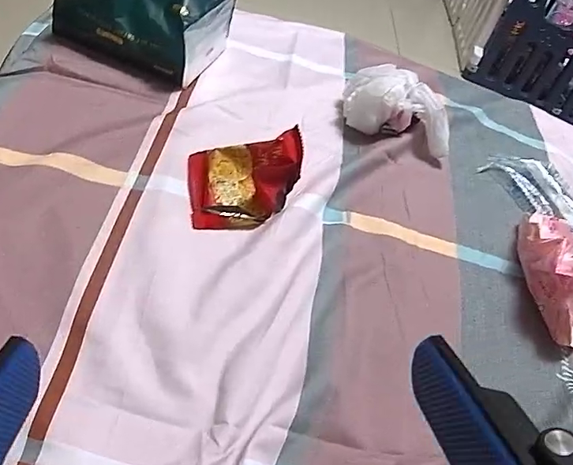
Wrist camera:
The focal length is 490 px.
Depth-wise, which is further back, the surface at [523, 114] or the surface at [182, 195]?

The surface at [523, 114] sits farther back.

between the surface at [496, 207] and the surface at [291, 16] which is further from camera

Looks like the surface at [291, 16].

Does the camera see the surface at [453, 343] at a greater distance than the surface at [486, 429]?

Yes

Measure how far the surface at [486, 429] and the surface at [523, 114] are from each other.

Around 0.590 meters.

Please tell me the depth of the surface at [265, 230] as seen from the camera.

0.345 meters.

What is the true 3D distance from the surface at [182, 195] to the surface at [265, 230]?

Estimated: 0.065 meters.

